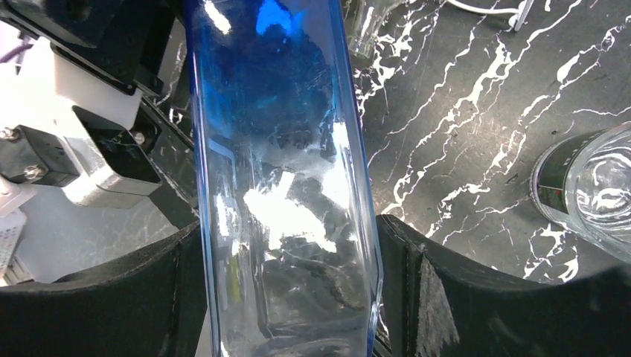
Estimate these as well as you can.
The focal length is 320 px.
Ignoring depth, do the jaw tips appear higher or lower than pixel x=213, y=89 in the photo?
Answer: lower
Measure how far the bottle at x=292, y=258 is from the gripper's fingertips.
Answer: 4.8 cm
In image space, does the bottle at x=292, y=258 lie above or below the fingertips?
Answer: below
